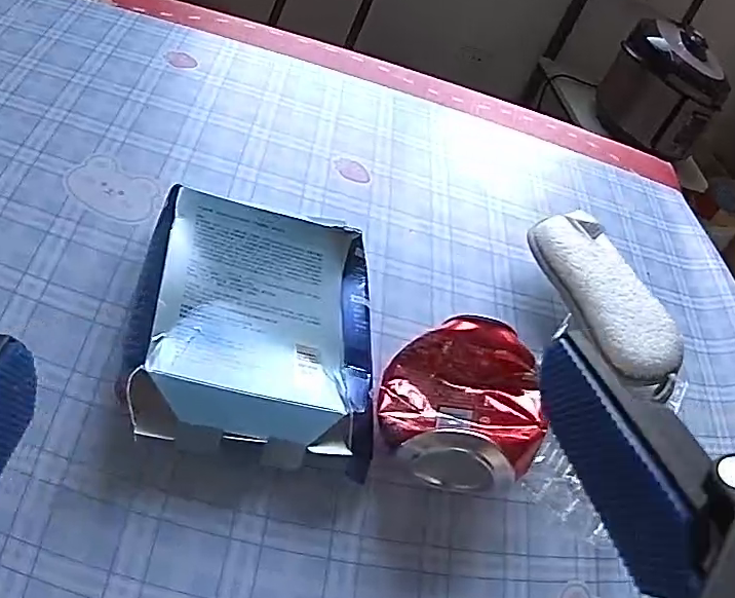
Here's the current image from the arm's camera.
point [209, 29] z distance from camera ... 22 in
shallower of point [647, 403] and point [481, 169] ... Point [647, 403]
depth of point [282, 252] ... 15 in
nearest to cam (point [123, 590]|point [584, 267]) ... Point [123, 590]
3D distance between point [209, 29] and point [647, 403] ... 22 in
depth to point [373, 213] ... 19 in
